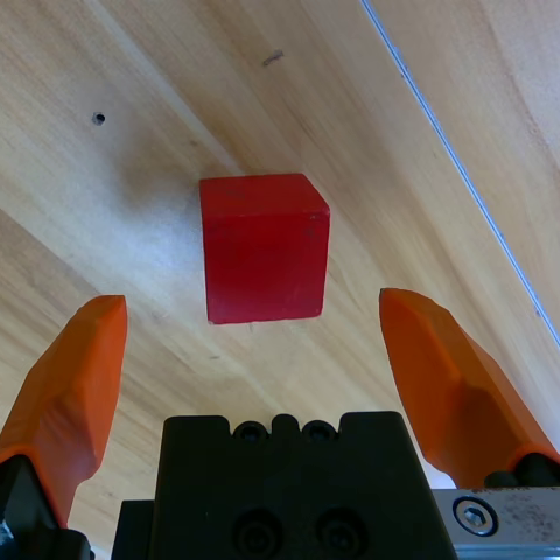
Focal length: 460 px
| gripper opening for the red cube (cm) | 3.9 |
